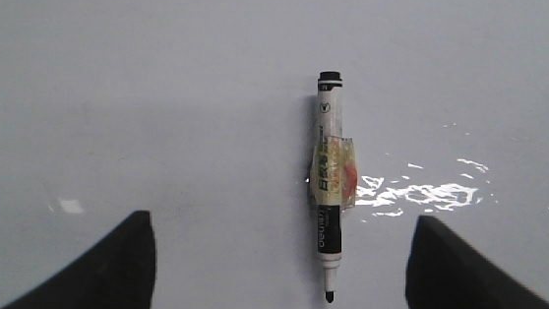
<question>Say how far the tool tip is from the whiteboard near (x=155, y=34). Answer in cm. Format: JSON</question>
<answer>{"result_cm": 24.0}</answer>
